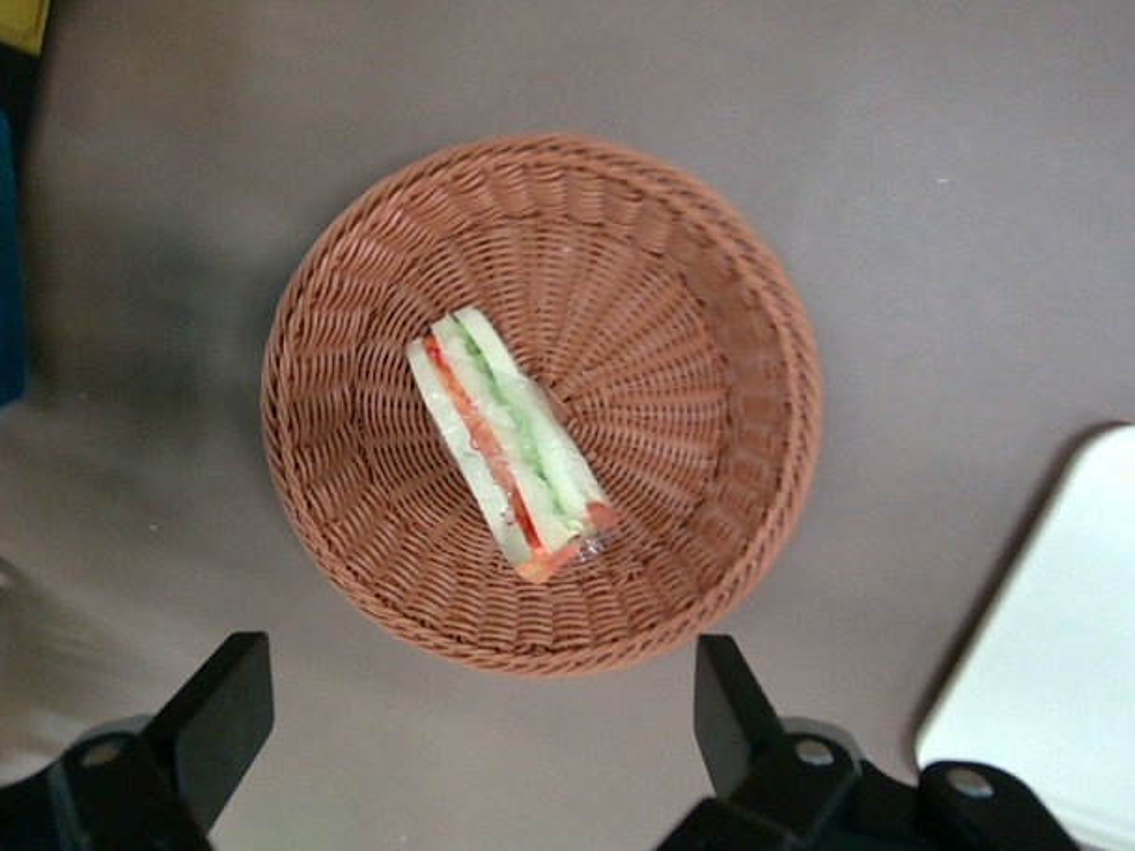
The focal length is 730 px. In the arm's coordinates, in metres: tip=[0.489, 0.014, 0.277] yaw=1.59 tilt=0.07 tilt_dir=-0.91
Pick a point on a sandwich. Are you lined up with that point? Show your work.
Sandwich: pixel (547, 514)
Going straight down, the gripper lands at: (536, 444)
Gap right in the picture ≈ 0.005 m
Gap up in the picture ≈ -0.026 m
Picture right, in the arm's axes = (cos(yaw), sin(yaw)) = (cos(1.59), sin(1.59)) = (-0.019, 1.000)
Picture up, in the arm's axes = (-sin(yaw), cos(yaw)) = (-1.000, -0.019)
Move = gap right × picture right + gap up × picture up = 0.005 × (-0.019, 1.000) + (-0.026) × (-1.000, -0.019) = (0.026, 0.005) m
Goal = tip + move = (0.489, 0.014) + (0.026, 0.005) = (0.515, 0.019) m
Length of the move = √(0.026² + 0.005²) = 0.026 m
Lined up (within 0.02 m)? 0.026 ≥ 0.02, so no
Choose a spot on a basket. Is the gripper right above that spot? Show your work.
Basket: pixel (631, 292)
Going straight down, the gripper lands at: (536, 444)
Gap right in the picture ≈ 0.049 m
Gap up in the picture ≈ 0.066 m
Picture right, in the arm's axes = (cos(yaw), sin(yaw)) = (cos(1.59), sin(1.59)) = (-0.019, 1.000)
Picture up, in the arm's axes = (-sin(yaw), cos(yaw)) = (-1.000, -0.019)
Move = gap right × picture right + gap up × picture up = 0.049 × (-0.019, 1.000) + 0.066 × (-1.000, -0.019) = (-0.067, 0.048) m
Goal = tip + move = (0.489, 0.014) + (-0.067, 0.048) = (0.422, 0.062) m
Length of the move = √((-0.067)² + 0.048²) = 0.082 m
Lined up (within 0.02 m)? 0.082 ≥ 0.02, so no
